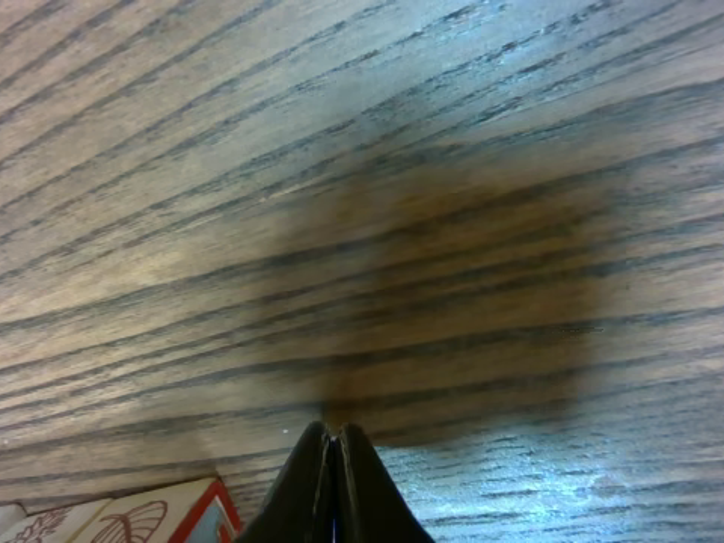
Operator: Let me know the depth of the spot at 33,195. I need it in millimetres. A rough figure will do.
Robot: 104mm.
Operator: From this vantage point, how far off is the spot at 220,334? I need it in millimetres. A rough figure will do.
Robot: 103mm.
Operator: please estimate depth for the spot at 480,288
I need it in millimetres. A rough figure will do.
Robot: 92mm.
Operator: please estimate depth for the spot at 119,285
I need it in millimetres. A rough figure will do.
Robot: 105mm.
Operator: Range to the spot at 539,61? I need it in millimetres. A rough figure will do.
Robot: 83mm.
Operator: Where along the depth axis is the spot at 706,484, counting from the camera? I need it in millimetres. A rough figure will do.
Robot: 92mm.
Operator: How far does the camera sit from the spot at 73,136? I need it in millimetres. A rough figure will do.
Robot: 100mm.
